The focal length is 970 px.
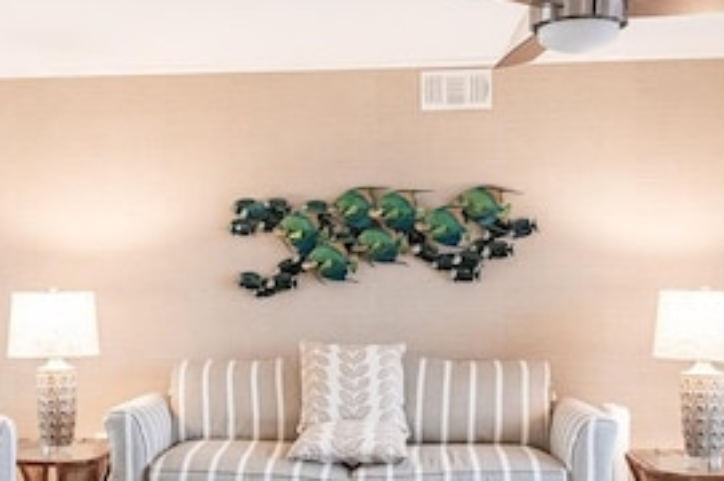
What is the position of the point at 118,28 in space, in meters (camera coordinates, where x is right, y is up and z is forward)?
(-1.10, 0.95, 4.34)

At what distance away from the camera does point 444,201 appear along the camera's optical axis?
512cm

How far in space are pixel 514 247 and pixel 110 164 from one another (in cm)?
215

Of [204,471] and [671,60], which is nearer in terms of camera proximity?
[204,471]

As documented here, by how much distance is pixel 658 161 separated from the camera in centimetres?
509

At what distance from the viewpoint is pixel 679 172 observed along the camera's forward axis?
5084 mm

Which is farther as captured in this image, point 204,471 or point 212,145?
point 212,145

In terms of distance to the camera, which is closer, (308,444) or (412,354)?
(308,444)

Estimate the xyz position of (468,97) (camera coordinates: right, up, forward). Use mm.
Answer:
(529, 723, 5140)

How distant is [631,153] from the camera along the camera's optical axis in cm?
510

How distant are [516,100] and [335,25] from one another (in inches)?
47.1

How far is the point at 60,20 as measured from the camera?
420 centimetres

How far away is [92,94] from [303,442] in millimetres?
2250

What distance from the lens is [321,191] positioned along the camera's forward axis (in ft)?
16.8

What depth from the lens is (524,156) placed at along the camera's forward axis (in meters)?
5.12

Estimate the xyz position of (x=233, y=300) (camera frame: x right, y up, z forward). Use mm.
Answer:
(-681, -318, 5074)

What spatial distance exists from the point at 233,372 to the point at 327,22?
67.2 inches

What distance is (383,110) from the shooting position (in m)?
5.16

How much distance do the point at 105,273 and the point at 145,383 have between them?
2.05 ft

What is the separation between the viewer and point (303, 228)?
197 inches

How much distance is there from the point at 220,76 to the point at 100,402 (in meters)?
1.85
